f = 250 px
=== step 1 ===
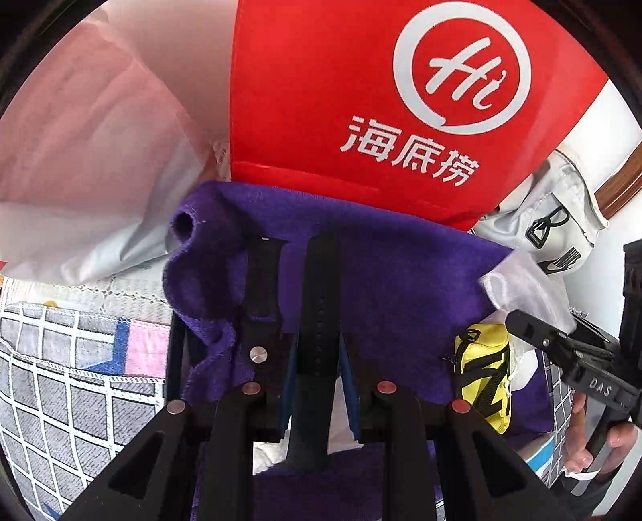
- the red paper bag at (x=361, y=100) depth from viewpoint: 10.0cm
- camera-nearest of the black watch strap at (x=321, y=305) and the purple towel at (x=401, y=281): The black watch strap
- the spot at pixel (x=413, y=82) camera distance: 8.5cm
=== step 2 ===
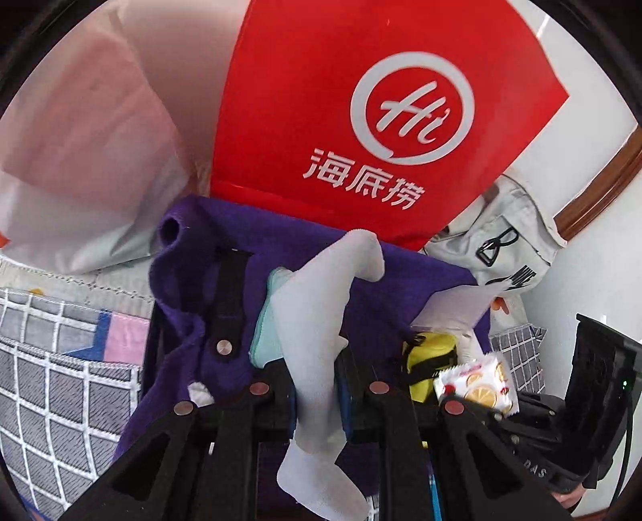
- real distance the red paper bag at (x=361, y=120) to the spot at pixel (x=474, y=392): 20.8cm
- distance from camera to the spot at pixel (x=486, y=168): 15.5cm
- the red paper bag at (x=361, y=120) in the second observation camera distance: 12.7cm
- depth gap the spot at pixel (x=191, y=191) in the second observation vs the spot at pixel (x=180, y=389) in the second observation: 5.9cm
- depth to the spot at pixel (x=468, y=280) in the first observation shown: 21.1cm
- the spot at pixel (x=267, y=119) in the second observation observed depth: 12.5cm
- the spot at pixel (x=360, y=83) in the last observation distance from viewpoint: 10.4cm
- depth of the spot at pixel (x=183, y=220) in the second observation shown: 12.4cm
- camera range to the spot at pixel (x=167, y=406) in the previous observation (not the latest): 6.3cm
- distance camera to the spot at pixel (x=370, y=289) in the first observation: 18.4cm
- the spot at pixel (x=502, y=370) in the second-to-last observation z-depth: 15.2cm
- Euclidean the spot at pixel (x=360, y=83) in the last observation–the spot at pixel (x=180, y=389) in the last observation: 20.5cm
